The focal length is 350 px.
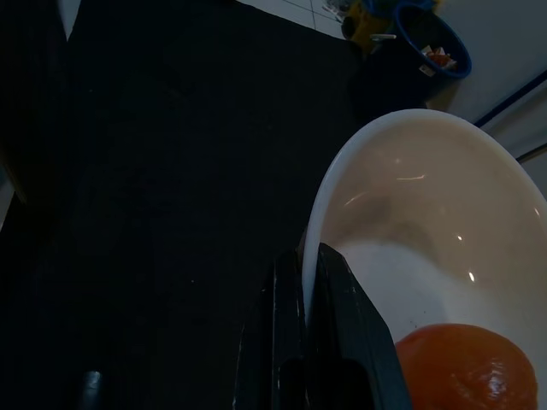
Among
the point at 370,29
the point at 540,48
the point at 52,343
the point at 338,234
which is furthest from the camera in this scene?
the point at 370,29

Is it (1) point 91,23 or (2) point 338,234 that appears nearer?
(2) point 338,234

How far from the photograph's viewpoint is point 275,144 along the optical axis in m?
0.959

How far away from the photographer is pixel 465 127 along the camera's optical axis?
0.443 feet

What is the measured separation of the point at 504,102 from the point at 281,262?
109.8cm

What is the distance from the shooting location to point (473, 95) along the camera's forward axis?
1.048m

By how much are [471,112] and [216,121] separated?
76.9cm

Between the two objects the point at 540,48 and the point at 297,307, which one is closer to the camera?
the point at 297,307

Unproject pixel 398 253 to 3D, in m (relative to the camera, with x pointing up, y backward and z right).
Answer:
(-0.023, -0.152, 0.056)

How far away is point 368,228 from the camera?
0.479 feet

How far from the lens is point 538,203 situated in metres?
0.146

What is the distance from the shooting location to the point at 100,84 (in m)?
0.842

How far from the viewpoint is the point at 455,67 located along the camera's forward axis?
1062 mm

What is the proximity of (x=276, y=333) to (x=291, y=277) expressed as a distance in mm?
16

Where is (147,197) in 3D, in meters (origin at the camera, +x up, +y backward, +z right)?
(0.007, -0.753, -0.275)

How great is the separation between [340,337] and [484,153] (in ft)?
0.380

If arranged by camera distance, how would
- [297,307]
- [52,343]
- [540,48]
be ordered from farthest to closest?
[540,48] → [52,343] → [297,307]

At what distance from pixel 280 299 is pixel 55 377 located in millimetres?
649

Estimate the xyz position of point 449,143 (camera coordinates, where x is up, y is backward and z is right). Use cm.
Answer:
(2.3, -13.9, 7.1)

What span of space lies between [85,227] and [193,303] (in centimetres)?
26.1

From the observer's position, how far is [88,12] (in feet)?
2.983

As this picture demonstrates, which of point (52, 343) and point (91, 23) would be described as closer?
point (52, 343)

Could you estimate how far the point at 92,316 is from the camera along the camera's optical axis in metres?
0.612
